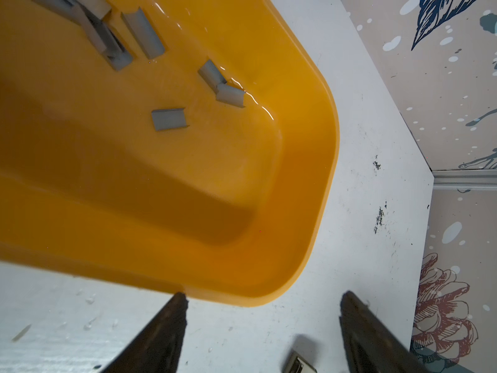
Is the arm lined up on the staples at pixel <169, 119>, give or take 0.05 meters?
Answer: no
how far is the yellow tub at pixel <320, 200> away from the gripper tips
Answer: About 0.096 meters straight-line.
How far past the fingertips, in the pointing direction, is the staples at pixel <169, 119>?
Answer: 0.096 meters ahead.
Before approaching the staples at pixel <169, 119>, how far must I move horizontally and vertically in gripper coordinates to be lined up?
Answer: Move the gripper 0.066 meters left and 0.057 meters up.
